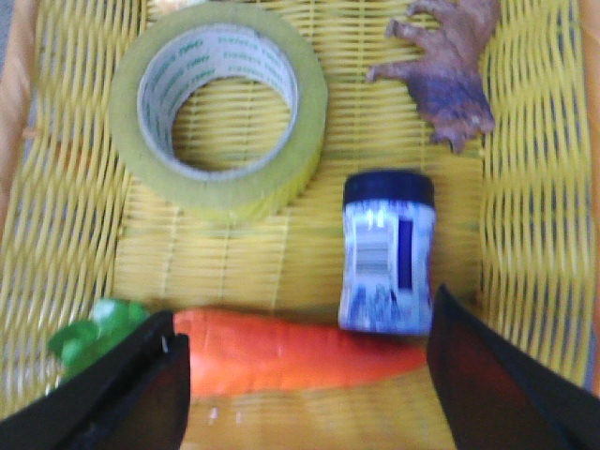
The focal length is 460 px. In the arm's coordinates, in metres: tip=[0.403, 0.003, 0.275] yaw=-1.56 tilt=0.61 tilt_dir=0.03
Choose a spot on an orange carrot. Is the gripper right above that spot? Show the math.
Orange carrot: pixel (292, 352)
Where the gripper would land: (311, 336)
Gap right in the image ~ -0.010 m
Gap up in the image ~ -0.008 m
Image right, in the arm's axes = (cos(yaw), sin(yaw)) = (cos(-1.56), sin(-1.56)) = (0.011, -1.000)
Image up, in the arm's axes = (-sin(yaw), cos(yaw)) = (1.000, 0.011)
Move = gap right * image right + gap up * image up = -0.010 * (0.011, -1.000) + (-0.008) * (1.000, 0.011) = (-0.008, 0.010) m
New position = tip + move = (0.403, 0.003) + (-0.008, 0.010) = (0.395, 0.013) m
Length of the move = sqrt((-0.008)**2 + 0.010**2) = 0.013 m
Lined up (within 0.02 m)? 0.013 < 0.02, so yes
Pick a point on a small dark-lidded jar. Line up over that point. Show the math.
Small dark-lidded jar: pixel (386, 254)
Where the gripper would land: (311, 336)
Gap right in the image ~ 0.037 m
Gap up in the image ~ 0.038 m
Image right, in the arm's axes = (cos(yaw), sin(yaw)) = (cos(-1.56), sin(-1.56)) = (0.011, -1.000)
Image up, in the arm's axes = (-sin(yaw), cos(yaw)) = (1.000, 0.011)
Move = gap right * image right + gap up * image up = 0.037 * (0.011, -1.000) + 0.038 * (1.000, 0.011) = (0.038, -0.037) m
New position = tip + move = (0.403, 0.003) + (0.038, -0.037) = (0.441, -0.034) m
Length of the move = sqrt(0.038**2 + (-0.037)**2) = 0.053 m
Lined up before the move (within 0.02 m)? 0.053 >= 0.02, so no
